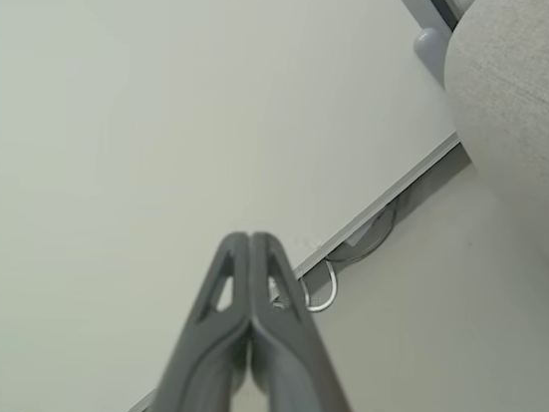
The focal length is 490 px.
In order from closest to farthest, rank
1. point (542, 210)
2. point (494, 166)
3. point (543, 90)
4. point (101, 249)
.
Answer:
point (543, 90)
point (542, 210)
point (494, 166)
point (101, 249)

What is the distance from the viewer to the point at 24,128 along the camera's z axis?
24.98 inches

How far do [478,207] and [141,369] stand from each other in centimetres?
63.1

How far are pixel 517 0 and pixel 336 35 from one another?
1.063 ft

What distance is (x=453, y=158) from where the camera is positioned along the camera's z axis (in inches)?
33.76

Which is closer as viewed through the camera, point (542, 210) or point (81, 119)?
point (542, 210)

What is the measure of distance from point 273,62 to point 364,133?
17.4cm

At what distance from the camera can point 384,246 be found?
83.6 cm

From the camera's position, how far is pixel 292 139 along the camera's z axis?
0.713m

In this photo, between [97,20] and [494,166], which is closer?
[494,166]

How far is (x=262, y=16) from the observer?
0.630 m

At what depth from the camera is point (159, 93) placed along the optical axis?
2.126 ft

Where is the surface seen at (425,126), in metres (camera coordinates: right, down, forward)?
(0.227, -0.120, 0.747)

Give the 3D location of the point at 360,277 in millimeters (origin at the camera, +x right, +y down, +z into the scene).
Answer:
(144, 122, 829)

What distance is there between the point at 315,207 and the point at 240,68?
0.809 feet

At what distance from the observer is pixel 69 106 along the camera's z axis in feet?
2.076

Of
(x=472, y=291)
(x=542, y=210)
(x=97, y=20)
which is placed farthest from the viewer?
(x=472, y=291)

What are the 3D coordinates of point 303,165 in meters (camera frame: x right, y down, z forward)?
(0.042, -0.061, 0.736)

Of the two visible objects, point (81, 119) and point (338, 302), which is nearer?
point (81, 119)

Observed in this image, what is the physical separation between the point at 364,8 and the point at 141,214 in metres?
0.424

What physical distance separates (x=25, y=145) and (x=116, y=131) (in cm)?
12.3

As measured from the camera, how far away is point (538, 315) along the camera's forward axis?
1.887 feet

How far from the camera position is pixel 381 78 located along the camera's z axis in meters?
0.700
